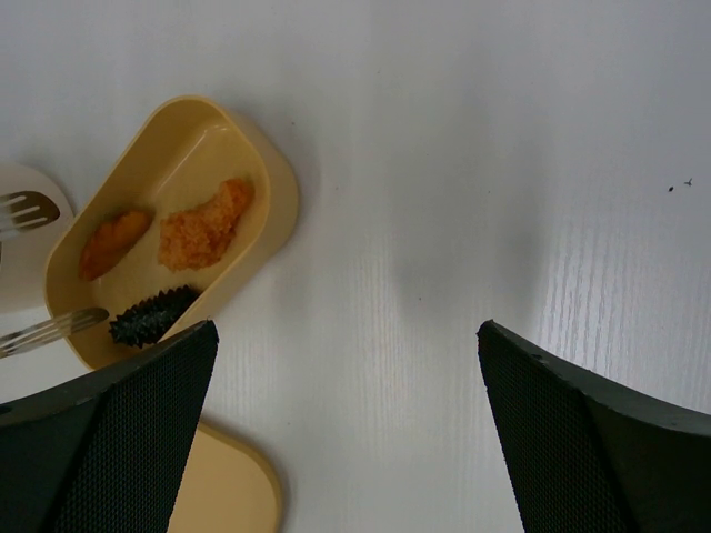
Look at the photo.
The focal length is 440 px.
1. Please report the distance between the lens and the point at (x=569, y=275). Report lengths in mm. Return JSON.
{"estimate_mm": 225}
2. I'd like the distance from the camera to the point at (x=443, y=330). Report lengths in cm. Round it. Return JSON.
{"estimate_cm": 25}
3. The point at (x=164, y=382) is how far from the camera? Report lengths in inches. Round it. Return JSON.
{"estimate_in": 4}
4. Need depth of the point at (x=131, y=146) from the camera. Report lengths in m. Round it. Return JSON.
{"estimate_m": 0.25}
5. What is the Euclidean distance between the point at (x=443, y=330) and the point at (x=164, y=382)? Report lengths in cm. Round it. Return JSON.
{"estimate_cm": 17}
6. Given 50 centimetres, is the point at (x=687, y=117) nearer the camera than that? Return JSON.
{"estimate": true}
